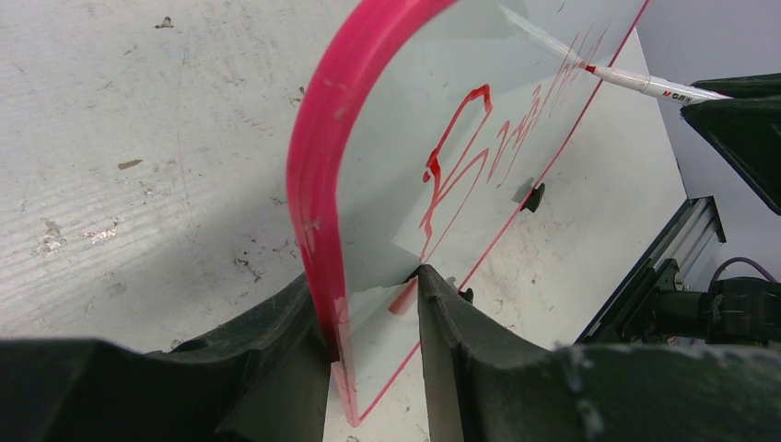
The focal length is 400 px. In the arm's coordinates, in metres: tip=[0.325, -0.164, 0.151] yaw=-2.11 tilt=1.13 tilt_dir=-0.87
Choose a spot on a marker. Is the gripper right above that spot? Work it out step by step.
Marker: pixel (652, 87)
Spot straight below the gripper: (262, 274)
Error right in the picture: about 0.149 m
Error up in the picture: about 0.101 m
Picture right, in the arm's axes = (cos(yaw), sin(yaw)) = (cos(-2.11), sin(-2.11)) = (-0.513, -0.858)
Picture up, in the arm's axes = (-sin(yaw), cos(yaw)) = (0.858, -0.513)
Move = error right * picture right + error up * picture up = 0.149 * (-0.513, -0.858) + 0.101 * (0.858, -0.513) = (0.010, -0.180) m
Target = tip + move = (0.325, -0.164) + (0.010, -0.180) = (0.335, -0.344) m
Length of the move = sqrt(0.010^2 + (-0.180)^2) = 0.180 m
Lined up (within 0.02 m)? 0.180 >= 0.02, so no
